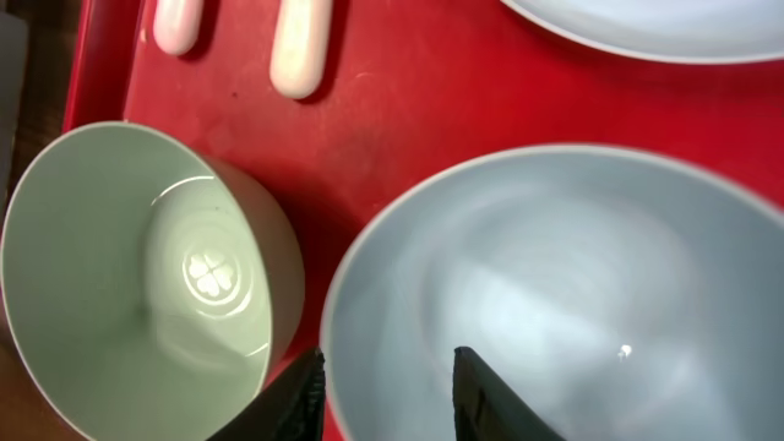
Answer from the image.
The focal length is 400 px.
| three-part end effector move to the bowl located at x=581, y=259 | 2.5 in to the right; 0.2 in up; 1.6 in forward |
